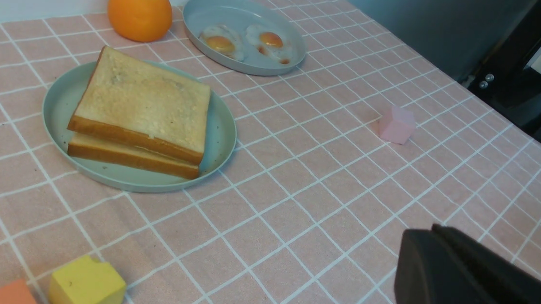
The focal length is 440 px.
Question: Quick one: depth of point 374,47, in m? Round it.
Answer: 0.91 m

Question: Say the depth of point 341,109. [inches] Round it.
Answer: 28 in

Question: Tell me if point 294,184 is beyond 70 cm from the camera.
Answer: No

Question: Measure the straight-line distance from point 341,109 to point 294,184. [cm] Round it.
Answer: 22 cm

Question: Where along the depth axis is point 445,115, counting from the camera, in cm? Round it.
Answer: 80 cm

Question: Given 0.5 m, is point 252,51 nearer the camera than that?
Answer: No

